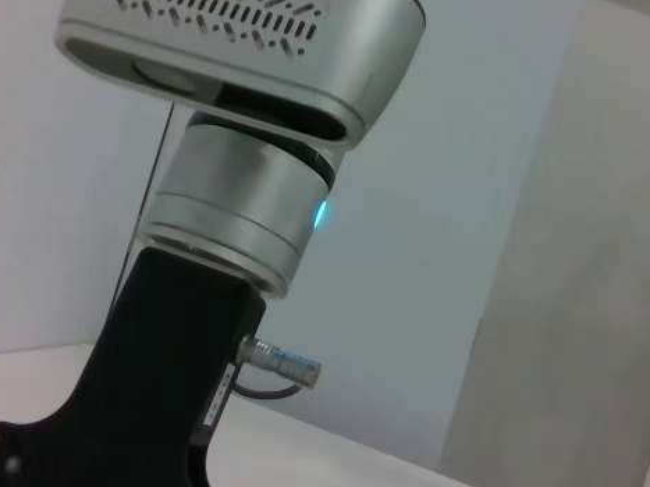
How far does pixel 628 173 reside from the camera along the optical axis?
177.5cm

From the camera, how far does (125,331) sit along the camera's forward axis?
0.266 metres

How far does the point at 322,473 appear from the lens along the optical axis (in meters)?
0.742

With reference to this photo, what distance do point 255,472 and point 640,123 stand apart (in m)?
1.376

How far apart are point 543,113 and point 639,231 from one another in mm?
980

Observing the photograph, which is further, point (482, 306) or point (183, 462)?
point (482, 306)

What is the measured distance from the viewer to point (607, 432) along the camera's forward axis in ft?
5.857

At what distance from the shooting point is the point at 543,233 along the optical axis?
1.791 m

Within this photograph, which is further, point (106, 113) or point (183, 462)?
point (106, 113)

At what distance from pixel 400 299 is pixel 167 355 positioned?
0.669 metres

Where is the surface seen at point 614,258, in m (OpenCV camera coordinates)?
(0.605, 0.030, 1.779)

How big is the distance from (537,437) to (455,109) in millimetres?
1089

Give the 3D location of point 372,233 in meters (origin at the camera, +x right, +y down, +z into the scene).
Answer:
(0.052, -0.011, 0.920)

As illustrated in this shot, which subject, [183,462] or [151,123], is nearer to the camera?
[183,462]

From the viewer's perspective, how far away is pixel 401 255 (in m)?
0.917

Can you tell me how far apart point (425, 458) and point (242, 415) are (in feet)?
0.696

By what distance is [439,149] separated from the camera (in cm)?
90.7

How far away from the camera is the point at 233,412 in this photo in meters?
0.844

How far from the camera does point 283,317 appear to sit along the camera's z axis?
0.935 metres

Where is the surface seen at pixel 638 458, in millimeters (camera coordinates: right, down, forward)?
(649, 445, 1785)

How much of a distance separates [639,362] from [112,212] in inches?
50.11
